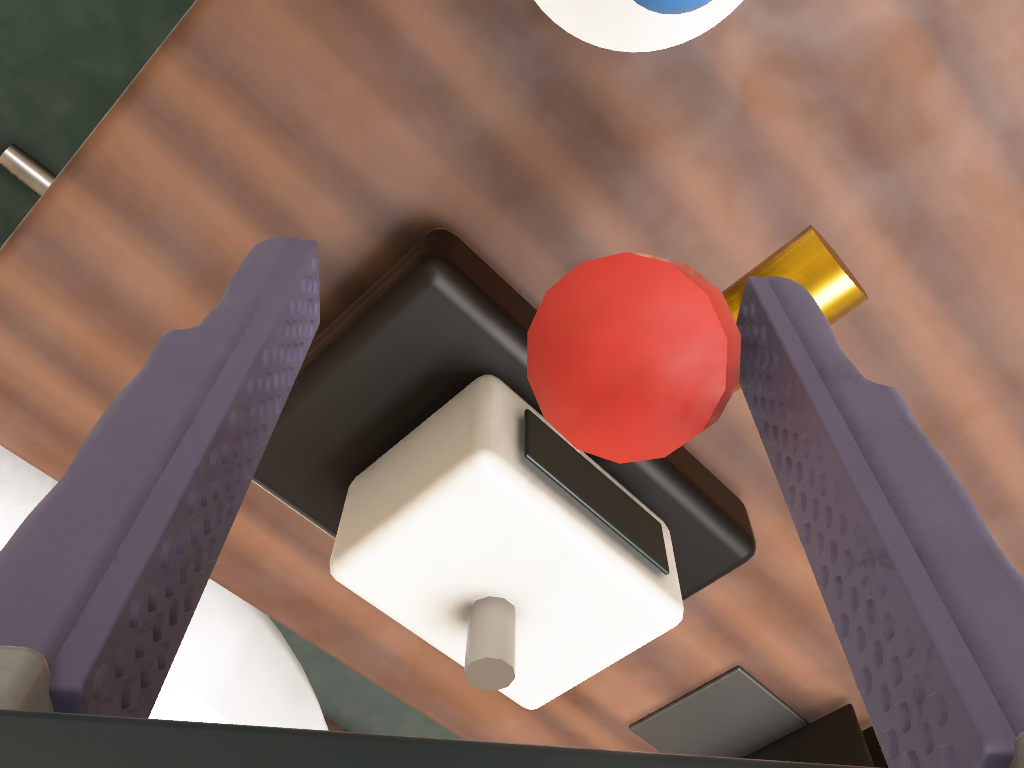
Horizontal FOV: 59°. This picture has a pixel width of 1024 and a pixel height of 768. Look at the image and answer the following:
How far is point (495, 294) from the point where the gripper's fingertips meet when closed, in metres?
0.141

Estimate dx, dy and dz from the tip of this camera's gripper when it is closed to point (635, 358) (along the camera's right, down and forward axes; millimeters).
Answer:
(13, 12, -47)

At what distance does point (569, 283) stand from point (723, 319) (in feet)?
0.072

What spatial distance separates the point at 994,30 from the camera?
28.0 centimetres

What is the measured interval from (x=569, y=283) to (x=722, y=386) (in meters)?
0.026

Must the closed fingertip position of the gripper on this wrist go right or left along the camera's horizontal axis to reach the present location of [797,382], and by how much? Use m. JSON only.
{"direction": "right", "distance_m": 0.038}

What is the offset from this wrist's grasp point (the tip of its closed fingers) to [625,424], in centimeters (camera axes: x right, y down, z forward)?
(1.2, 2.1, -4.2)

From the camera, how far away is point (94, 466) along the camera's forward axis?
10.1 cm

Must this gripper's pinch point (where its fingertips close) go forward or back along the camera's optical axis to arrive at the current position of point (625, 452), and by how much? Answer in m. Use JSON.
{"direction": "back", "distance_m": 0.038}

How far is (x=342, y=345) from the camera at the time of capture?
30.8 centimetres

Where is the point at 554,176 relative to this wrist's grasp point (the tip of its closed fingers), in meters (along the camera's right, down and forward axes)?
(0.011, -0.055, 0.141)

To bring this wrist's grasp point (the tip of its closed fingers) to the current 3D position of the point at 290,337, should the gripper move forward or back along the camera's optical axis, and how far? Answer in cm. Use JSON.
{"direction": "back", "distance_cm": 2.5}

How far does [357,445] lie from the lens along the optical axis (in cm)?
32.9

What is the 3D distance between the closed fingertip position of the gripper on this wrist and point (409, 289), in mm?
134

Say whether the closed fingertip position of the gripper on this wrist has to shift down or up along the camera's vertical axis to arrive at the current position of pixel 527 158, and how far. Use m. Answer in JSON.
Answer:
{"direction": "up", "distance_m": 0.060}

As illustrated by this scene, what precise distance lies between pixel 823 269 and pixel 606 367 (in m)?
0.106

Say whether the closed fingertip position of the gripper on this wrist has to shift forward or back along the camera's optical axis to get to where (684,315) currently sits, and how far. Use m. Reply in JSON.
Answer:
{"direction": "back", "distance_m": 0.045}

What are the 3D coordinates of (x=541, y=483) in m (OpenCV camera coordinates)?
(0.009, 0.031, 0.283)

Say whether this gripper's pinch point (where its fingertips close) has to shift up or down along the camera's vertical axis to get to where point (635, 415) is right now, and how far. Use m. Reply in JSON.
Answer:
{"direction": "down", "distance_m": 0.020}

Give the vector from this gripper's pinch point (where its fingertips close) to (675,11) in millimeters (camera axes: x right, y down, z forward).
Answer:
(29, -59, 15)
